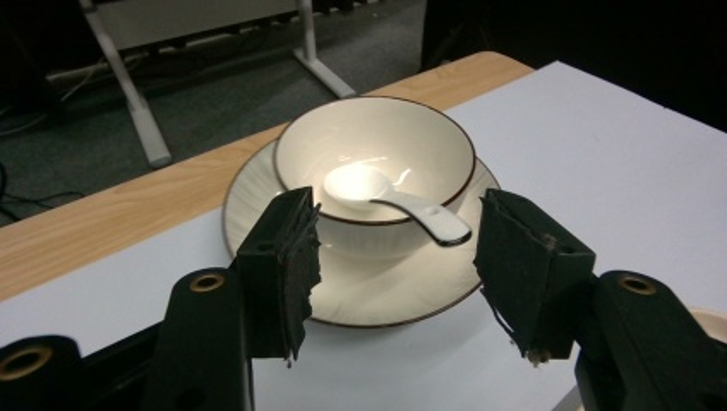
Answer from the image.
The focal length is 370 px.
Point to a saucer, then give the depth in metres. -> (360,290), 0.218 m
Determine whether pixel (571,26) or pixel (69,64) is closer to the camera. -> Pixel (571,26).
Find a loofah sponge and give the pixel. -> No loofah sponge visible.
